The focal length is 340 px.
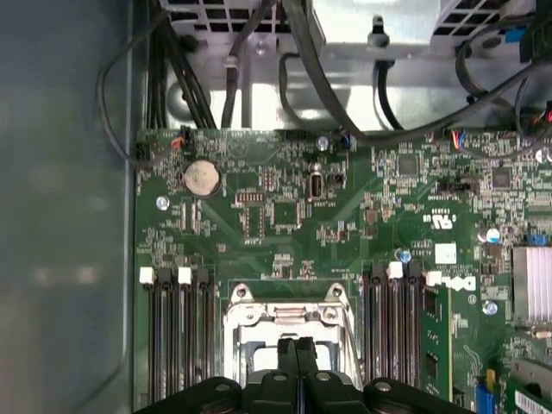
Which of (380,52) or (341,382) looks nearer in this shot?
(341,382)

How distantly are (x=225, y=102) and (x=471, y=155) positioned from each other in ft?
0.52

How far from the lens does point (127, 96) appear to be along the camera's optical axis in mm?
196

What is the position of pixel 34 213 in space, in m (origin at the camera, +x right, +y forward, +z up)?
(-0.085, 0.119, -0.001)

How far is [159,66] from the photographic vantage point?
8.72 inches

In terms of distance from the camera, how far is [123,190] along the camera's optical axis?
19.4cm

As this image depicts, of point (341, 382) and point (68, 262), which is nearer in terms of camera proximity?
point (341, 382)

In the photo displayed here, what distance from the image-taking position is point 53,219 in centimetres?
13.0

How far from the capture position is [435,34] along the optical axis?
21.7cm

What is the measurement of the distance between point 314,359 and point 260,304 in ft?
0.24

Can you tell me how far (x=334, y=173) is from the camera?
0.672 ft

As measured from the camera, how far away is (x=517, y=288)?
202 millimetres

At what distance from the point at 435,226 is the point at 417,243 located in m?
0.02

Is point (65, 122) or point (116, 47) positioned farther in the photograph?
point (116, 47)

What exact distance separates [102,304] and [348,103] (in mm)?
185

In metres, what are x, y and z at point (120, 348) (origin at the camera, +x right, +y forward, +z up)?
(-0.086, 0.188, -0.076)

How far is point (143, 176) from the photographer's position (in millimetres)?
204

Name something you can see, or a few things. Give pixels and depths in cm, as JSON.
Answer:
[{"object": "square metal-framed processor socket", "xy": [292, 311], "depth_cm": 19.7}, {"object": "round silver coin-cell battery", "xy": [201, 177], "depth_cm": 19.8}, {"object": "green motherboard", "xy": [284, 216], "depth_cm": 20.5}]
